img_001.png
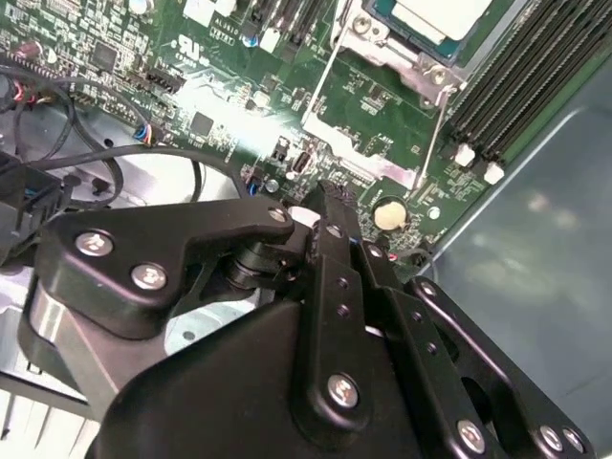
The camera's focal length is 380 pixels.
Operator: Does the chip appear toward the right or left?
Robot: left
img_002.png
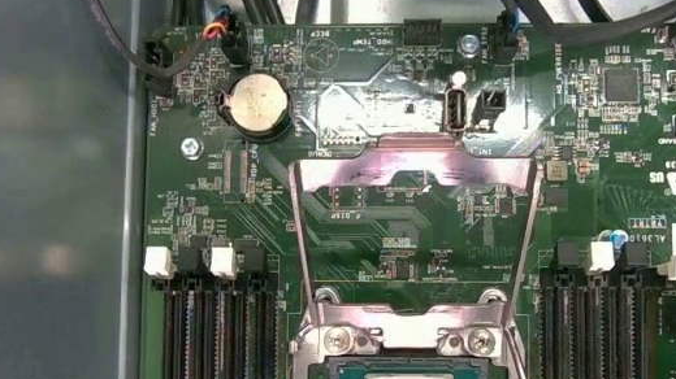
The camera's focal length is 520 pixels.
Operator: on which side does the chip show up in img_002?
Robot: right
